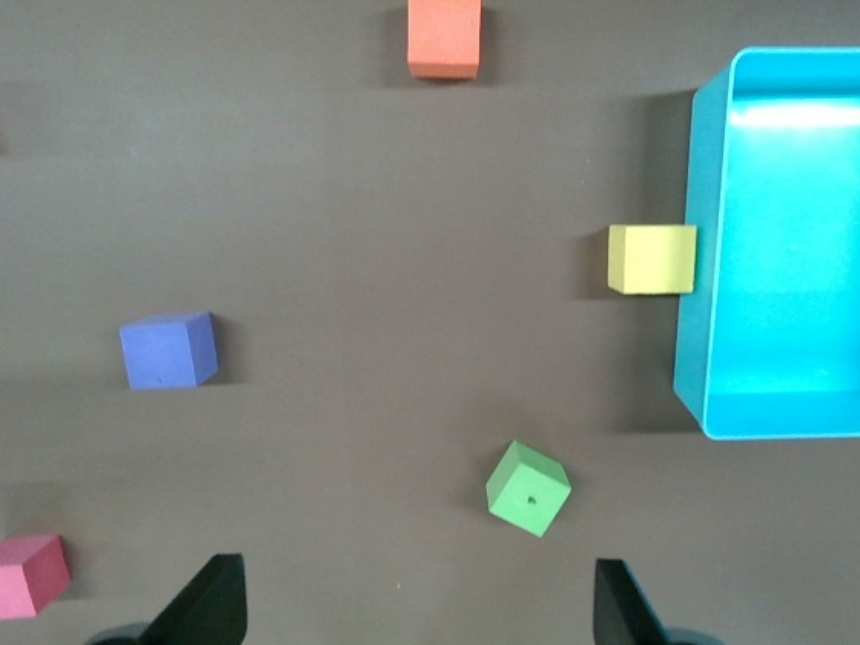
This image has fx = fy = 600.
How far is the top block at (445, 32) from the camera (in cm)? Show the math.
True span ≈ 5.8 cm
Edges: (409, 32), (479, 32)
Span in pixels = 479 - 409 = 70 px
Distance from the camera = focal length × true span / span in pixels = 600 × 5.8 / 70 = 49.7 cm
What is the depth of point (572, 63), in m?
0.55
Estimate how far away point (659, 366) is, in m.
0.62
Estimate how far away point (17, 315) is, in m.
0.59
